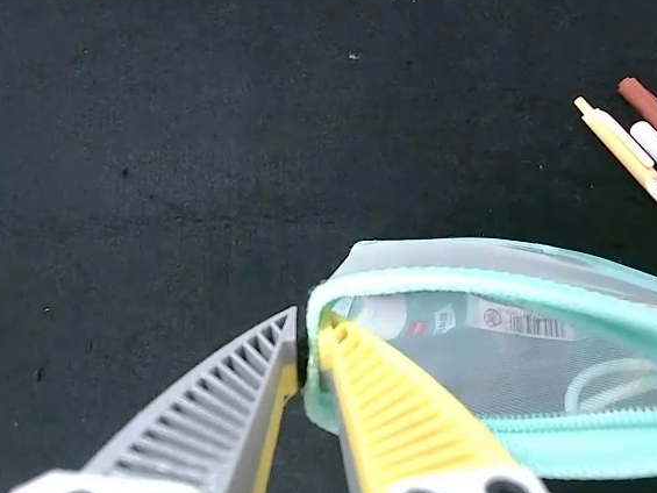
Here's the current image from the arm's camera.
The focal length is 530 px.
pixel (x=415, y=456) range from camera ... 8.4 cm
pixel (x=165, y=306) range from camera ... 32.4 cm
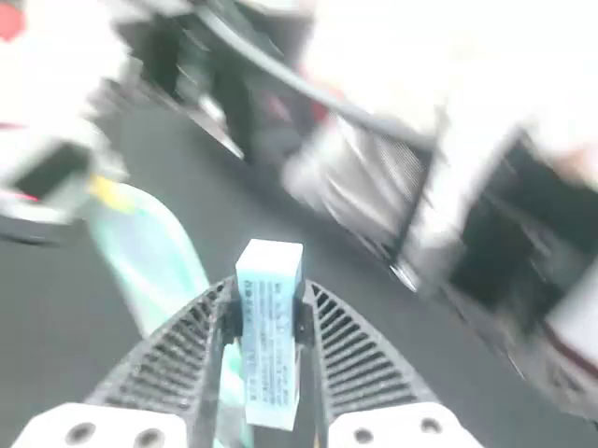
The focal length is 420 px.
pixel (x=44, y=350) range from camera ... 37.7 cm
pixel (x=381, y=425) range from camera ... 7.4 cm
